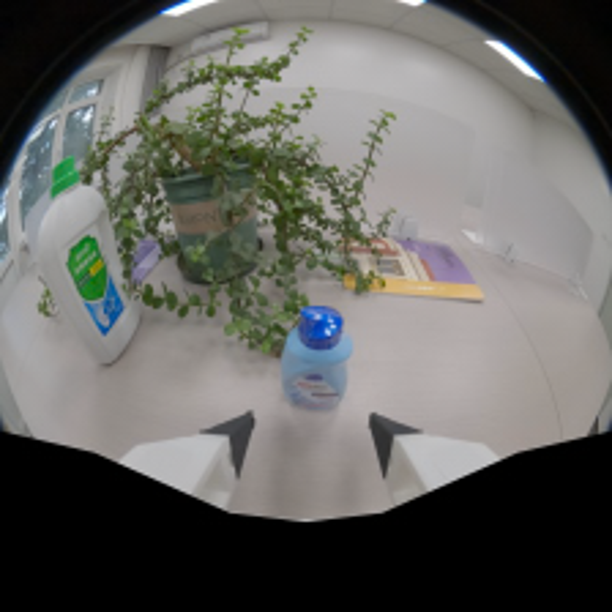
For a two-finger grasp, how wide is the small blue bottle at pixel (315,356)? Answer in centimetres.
4.0 cm
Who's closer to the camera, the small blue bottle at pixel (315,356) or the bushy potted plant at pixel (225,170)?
the small blue bottle
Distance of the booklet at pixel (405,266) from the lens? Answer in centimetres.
38.9 cm
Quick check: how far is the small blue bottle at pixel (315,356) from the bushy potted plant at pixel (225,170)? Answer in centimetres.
22.0 cm
